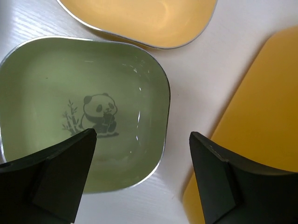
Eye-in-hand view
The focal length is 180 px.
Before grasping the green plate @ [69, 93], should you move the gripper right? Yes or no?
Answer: no
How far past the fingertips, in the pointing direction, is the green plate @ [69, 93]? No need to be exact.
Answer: approximately 2 in
